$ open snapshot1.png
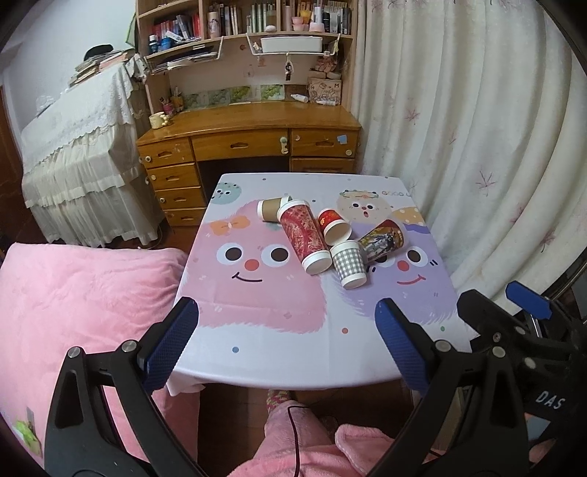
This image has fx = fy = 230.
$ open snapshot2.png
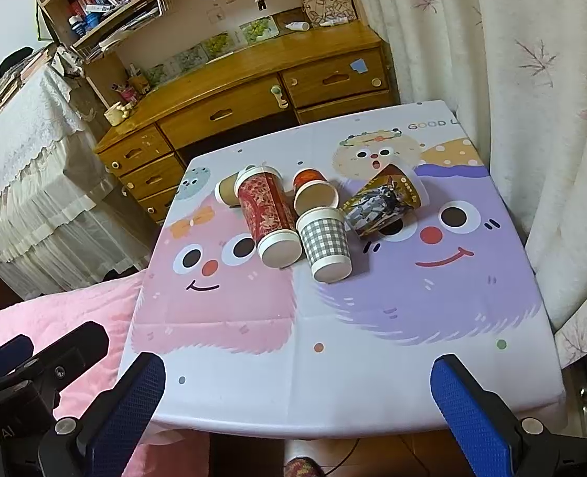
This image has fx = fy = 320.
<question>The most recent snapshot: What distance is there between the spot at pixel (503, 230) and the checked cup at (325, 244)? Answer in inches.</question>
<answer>11 inches</answer>
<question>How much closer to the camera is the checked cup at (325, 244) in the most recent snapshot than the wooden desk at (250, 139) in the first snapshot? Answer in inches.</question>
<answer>25 inches</answer>
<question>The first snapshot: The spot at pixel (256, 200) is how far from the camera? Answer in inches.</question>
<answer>28 inches</answer>
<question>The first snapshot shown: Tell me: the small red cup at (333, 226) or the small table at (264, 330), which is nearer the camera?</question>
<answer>the small table</answer>
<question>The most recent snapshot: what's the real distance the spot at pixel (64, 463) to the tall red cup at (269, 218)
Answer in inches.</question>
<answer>18 inches</answer>
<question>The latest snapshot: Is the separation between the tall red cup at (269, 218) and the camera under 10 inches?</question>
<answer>no</answer>
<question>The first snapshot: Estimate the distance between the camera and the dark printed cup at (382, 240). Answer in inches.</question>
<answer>20 inches</answer>
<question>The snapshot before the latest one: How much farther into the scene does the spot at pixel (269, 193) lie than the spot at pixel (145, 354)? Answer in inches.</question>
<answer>26 inches</answer>
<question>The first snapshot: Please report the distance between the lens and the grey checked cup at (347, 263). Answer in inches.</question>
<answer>18 inches</answer>
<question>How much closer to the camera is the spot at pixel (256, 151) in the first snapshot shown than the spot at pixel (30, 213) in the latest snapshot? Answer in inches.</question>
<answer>9 inches</answer>
